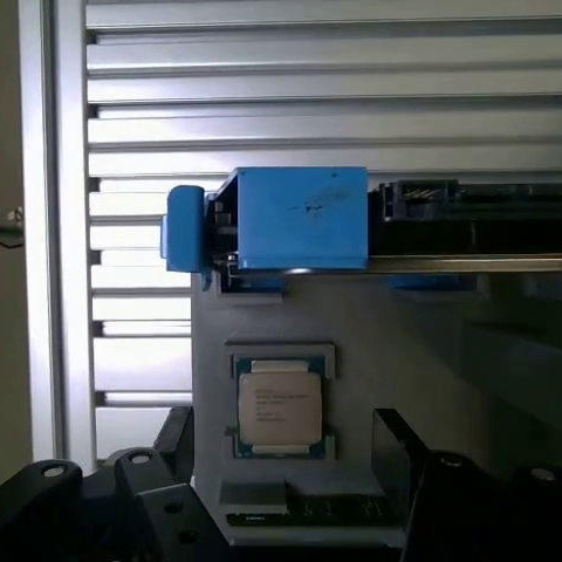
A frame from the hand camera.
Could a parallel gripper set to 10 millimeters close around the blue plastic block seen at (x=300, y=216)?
nope
